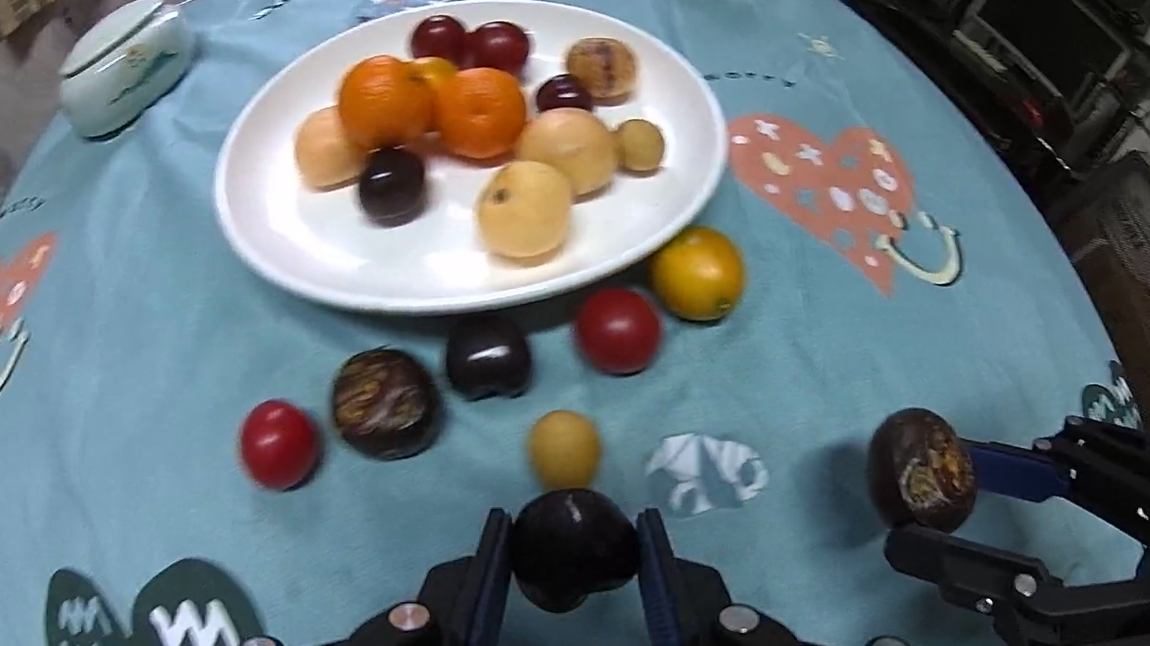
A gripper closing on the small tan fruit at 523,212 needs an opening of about 0.036 meters.
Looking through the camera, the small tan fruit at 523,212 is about 0.179 meters away.
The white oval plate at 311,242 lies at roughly 0.200 meters from the camera.
